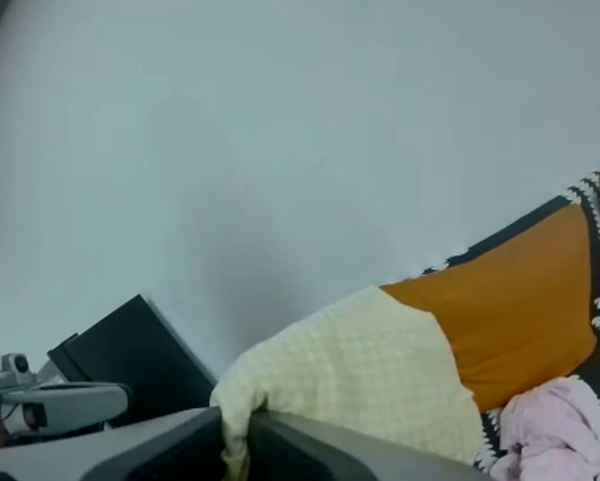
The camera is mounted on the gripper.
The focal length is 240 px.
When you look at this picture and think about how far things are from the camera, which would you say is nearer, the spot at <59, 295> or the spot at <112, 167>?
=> The spot at <112, 167>.
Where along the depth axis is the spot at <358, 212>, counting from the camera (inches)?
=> 24.8 inches.
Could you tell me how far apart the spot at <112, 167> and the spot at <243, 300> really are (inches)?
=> 23.9 inches.
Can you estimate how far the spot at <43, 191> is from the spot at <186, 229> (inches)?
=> 27.9 inches.
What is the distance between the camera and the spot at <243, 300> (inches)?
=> 27.7 inches.
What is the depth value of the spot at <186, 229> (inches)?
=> 26.0 inches.
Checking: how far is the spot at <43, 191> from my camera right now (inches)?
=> 25.0 inches.
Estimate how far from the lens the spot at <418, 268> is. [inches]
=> 25.5 inches.
